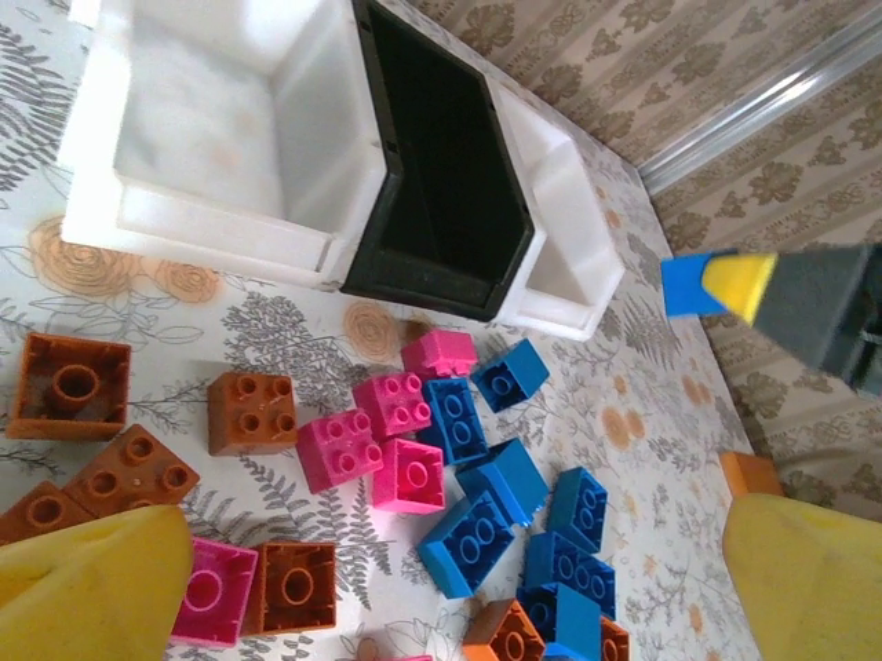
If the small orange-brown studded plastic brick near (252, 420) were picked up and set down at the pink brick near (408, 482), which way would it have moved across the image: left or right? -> right
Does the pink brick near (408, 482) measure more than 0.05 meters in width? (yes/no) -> no
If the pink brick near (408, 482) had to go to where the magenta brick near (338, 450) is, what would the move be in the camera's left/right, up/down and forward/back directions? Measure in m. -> left: 0.03 meters / up: 0.02 meters / back: 0.02 meters
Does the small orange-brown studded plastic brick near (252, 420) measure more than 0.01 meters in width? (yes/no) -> yes
